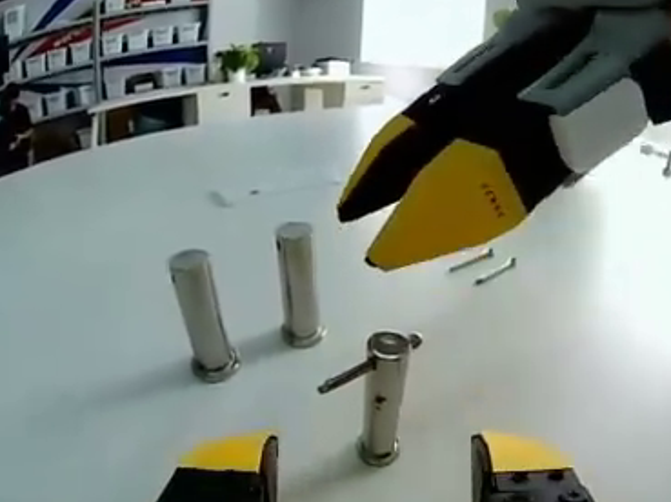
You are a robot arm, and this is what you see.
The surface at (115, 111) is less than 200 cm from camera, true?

No

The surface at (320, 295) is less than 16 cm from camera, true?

No

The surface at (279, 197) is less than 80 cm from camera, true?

Yes

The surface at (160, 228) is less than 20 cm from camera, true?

No

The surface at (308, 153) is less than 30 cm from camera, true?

No

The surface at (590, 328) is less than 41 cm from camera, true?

Yes

